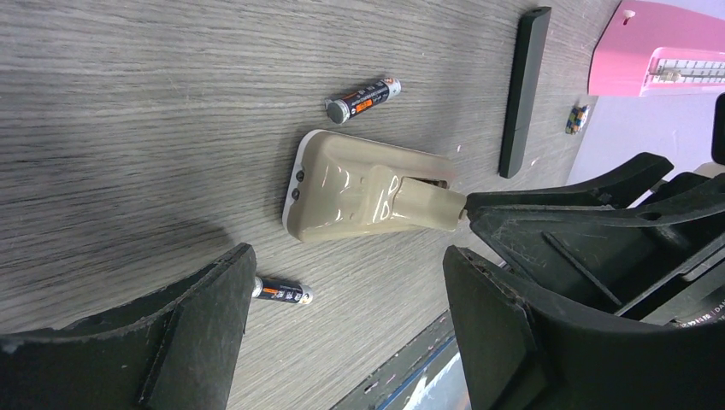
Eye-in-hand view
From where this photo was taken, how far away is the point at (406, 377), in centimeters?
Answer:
38.0 centimetres.
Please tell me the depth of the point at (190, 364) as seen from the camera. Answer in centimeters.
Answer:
8.8 centimetres.
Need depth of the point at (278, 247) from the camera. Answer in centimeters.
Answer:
17.2 centimetres.
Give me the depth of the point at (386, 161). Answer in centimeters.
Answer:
18.1 centimetres.
